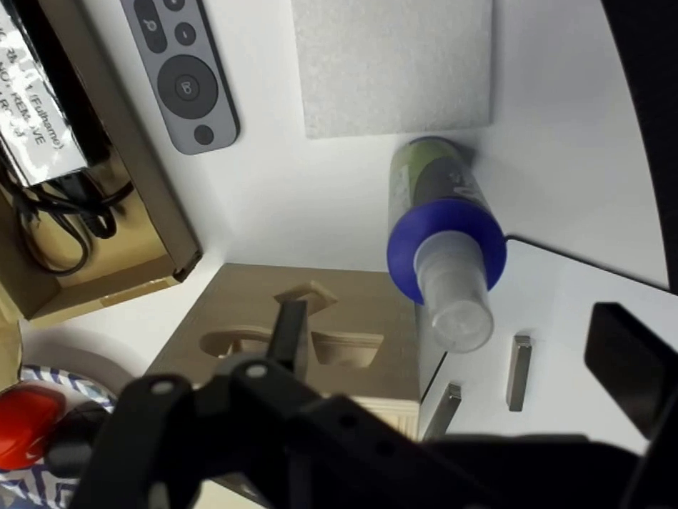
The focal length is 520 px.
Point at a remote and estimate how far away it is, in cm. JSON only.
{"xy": [168, 23], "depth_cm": 31.6}
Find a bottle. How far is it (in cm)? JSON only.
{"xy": [445, 245], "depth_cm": 20.0}
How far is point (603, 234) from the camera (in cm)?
35.6
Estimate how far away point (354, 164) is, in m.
0.35
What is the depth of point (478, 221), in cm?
20.9
